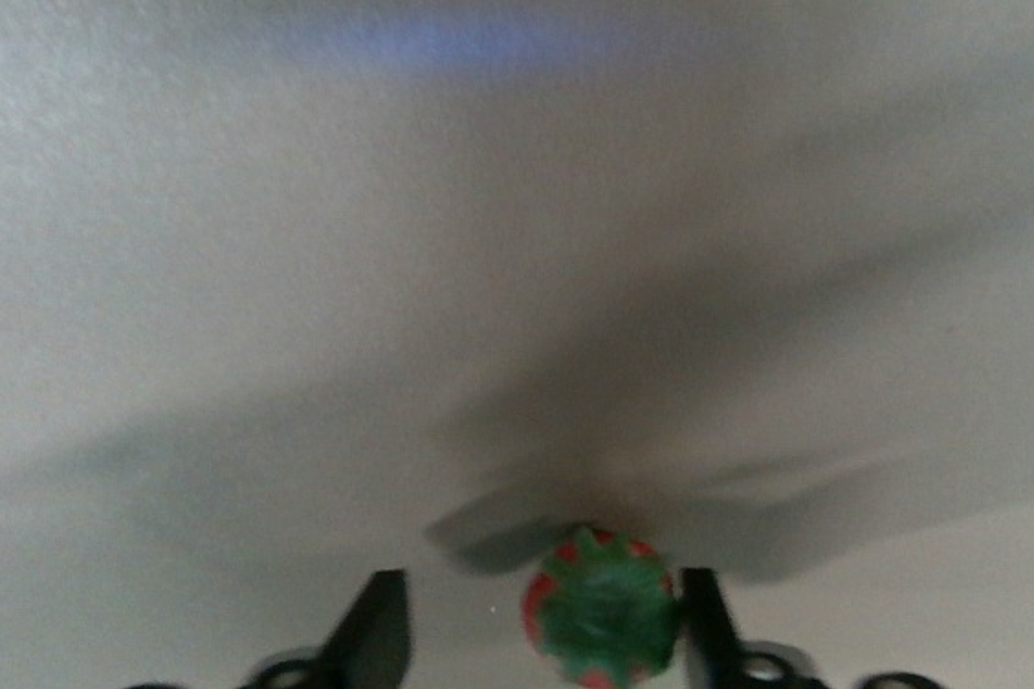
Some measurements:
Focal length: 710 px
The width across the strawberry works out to 3 cm.
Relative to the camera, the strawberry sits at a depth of 14 cm.
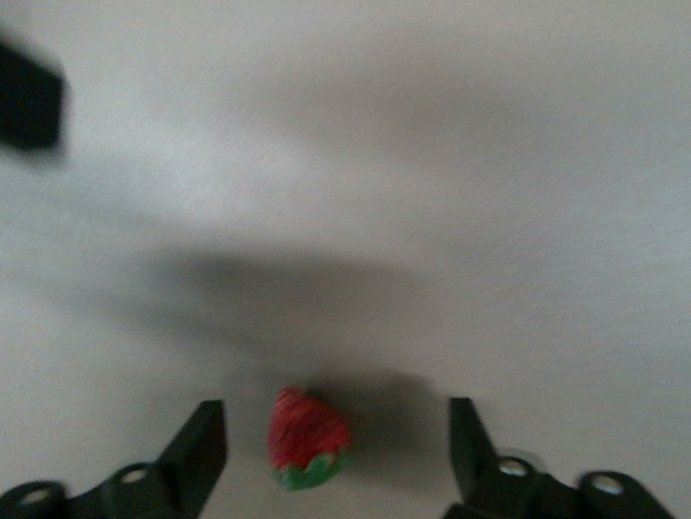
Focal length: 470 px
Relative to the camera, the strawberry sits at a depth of 17 cm.
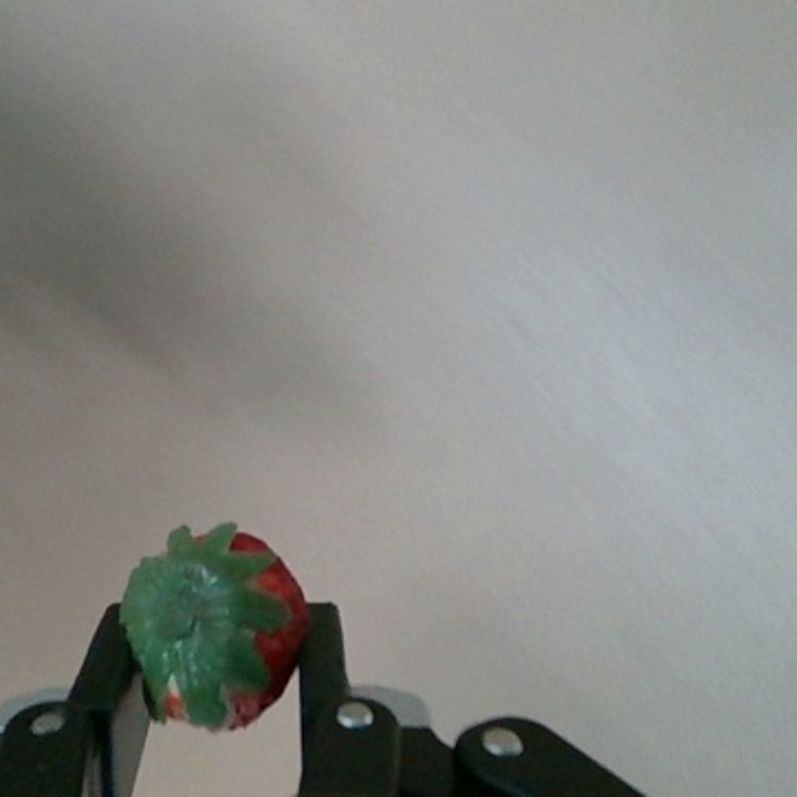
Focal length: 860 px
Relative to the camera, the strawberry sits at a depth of 14 cm.
